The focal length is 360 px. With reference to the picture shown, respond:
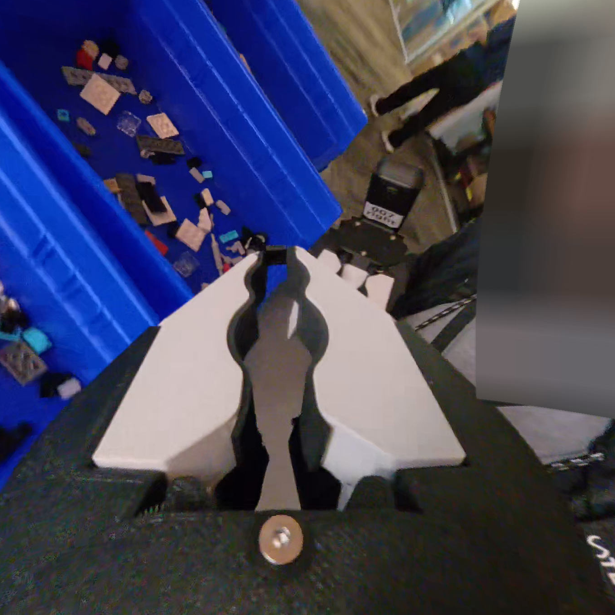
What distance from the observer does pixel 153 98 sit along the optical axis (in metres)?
0.350

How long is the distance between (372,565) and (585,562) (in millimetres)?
31

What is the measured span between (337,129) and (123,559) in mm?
553

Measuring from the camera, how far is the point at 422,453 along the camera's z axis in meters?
0.068

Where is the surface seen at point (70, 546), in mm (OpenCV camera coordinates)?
(-35, 34, 52)

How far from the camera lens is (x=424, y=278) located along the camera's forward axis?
60.4 centimetres

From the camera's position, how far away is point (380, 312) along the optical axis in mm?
102

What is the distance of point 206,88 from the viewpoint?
328 millimetres

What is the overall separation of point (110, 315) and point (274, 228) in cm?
23.4

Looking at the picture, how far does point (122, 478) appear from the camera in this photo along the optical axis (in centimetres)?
6.1

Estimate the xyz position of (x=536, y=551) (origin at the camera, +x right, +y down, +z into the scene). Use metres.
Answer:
(0.032, 0.035, 0.057)

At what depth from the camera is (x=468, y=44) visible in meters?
4.339

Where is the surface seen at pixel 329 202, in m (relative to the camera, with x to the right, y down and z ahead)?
(0.019, -0.106, 0.356)

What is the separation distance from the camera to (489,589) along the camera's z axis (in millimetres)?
49

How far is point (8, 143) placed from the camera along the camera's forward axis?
15.3 cm

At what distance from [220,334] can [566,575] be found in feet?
0.244
